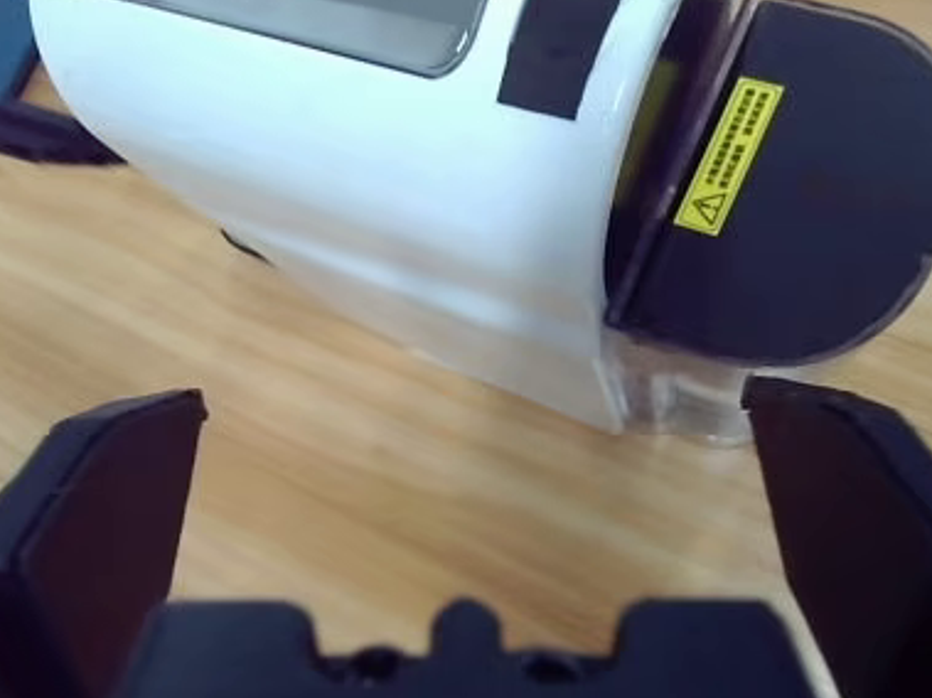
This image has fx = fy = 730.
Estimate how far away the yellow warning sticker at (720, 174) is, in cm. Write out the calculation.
Actual size ≈ 4.5 cm
Edges: (695, 230), (762, 82)
Size in pixels = √((762 − 695)² + (230 − 82)²) = 162 px
Depth = focal length × actual size / size in pixels = 730 × 4.5 / 162 = 20.3 cm
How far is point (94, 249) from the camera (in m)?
0.466
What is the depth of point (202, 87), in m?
0.203
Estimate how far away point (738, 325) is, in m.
0.190
